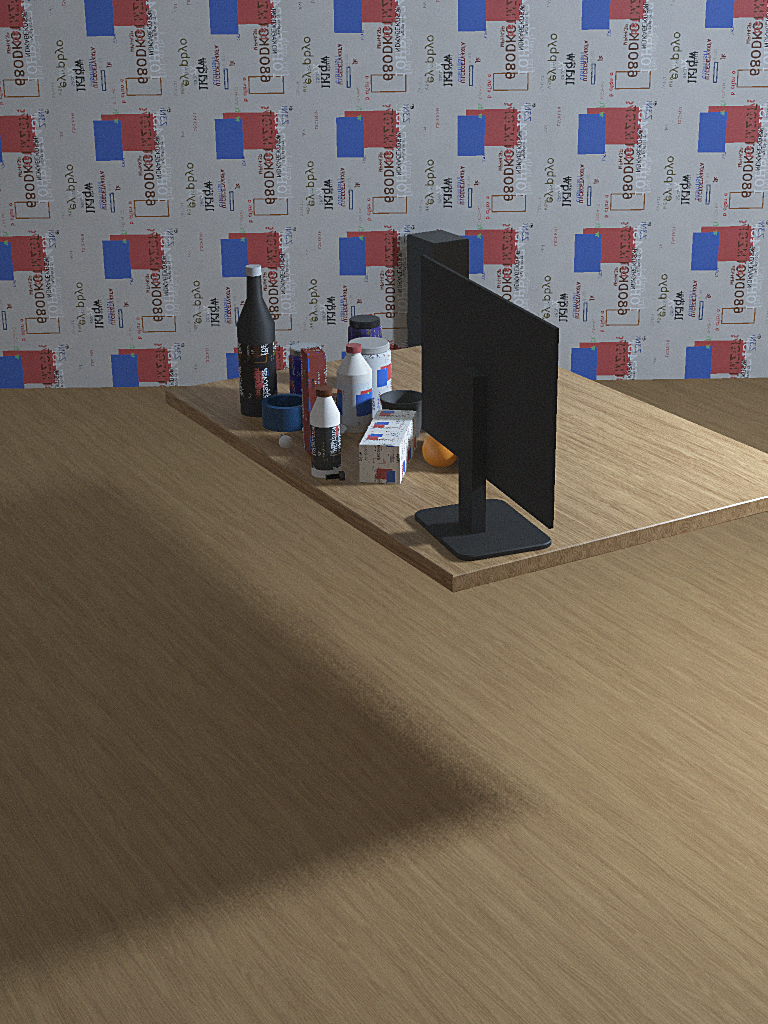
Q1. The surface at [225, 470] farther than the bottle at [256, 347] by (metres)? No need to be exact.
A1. 1.6

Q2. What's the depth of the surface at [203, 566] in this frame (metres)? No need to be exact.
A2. 4.3

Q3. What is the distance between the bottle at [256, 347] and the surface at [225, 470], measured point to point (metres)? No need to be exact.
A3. 1.7

